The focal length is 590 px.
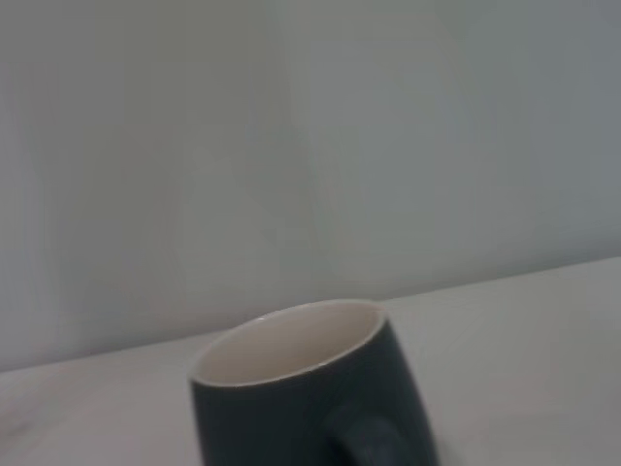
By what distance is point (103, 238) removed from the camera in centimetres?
56.3

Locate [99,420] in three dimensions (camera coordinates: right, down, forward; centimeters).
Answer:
(-16.8, 14.4, 45.8)

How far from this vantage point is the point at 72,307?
1.936 feet

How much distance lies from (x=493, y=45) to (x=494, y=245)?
173 mm

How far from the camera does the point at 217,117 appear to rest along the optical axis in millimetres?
523

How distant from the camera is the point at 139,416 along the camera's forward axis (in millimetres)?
448

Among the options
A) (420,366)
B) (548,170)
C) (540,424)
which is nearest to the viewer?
(540,424)

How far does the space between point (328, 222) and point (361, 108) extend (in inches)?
4.22

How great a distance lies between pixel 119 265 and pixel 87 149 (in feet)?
0.370

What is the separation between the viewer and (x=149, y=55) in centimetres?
51.3

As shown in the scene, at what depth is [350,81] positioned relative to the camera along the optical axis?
19.94 inches

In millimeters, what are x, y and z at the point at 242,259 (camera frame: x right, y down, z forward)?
(-71, 24, 558)

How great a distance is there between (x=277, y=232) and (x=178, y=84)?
0.516 ft

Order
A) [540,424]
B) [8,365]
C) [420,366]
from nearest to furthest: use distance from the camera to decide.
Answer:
[540,424], [420,366], [8,365]

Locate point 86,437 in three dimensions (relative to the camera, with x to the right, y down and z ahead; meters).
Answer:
(-0.170, 0.150, 0.438)

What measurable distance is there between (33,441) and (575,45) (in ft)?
1.752

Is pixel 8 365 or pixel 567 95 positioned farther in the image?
pixel 8 365

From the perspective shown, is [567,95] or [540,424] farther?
[567,95]

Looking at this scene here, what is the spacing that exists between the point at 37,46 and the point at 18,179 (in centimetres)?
12.3

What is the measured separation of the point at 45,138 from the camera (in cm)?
54.0

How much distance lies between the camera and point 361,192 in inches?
20.92

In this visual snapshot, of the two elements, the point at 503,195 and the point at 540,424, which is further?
the point at 503,195

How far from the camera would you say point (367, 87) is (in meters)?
0.507
